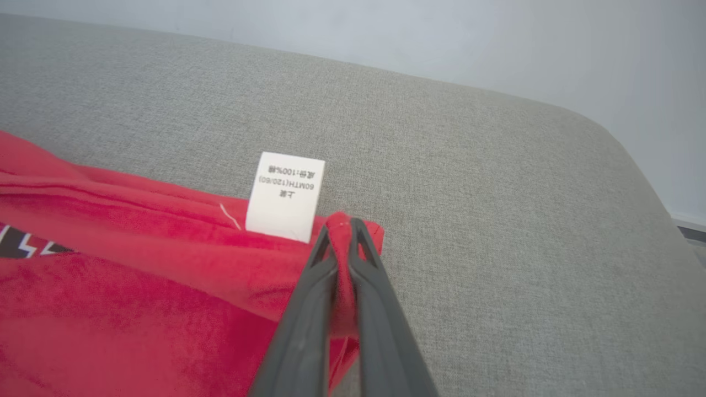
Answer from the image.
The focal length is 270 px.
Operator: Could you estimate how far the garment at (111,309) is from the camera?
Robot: It's 11.8 centimeters away.
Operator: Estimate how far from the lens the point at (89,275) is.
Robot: Maybe 12.3 centimeters.
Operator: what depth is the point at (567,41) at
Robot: I'd say 40.2 centimeters.
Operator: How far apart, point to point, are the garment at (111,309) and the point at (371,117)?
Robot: 21.3 centimeters or so.
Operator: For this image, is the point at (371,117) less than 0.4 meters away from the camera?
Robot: Yes
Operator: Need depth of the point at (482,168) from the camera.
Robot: Estimated at 22.1 centimeters.
